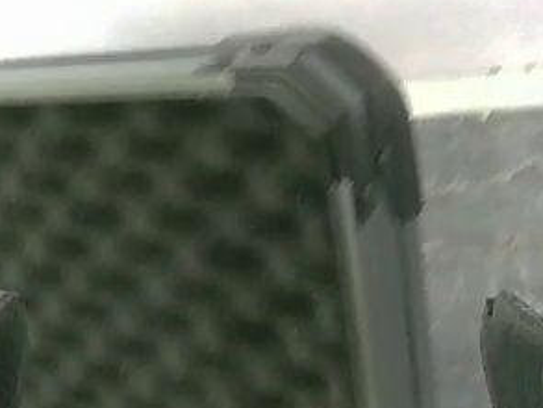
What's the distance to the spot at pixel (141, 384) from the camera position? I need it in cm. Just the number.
26.7

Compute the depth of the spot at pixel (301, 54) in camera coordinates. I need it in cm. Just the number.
17.7

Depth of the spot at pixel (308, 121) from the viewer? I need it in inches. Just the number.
6.9

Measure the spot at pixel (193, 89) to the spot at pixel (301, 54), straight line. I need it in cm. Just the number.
2.7

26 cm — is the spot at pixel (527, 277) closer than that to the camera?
No

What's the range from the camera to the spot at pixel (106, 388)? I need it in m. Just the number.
0.276

